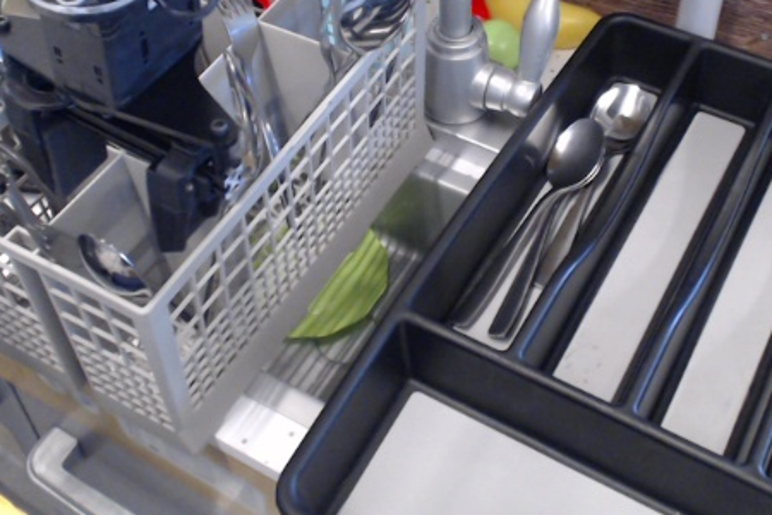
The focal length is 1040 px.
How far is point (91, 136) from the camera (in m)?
0.400
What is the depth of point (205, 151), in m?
0.351
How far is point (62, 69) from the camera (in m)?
0.340
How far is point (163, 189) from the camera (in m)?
0.350
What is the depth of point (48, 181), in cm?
39.0
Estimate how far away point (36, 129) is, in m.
0.368
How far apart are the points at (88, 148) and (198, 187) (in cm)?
7.0
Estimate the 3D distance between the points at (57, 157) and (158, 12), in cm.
8.5
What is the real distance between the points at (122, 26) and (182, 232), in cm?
8.2
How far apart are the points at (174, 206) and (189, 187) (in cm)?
0.9
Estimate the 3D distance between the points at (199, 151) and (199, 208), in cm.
4.3
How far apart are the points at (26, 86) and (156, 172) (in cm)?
6.1
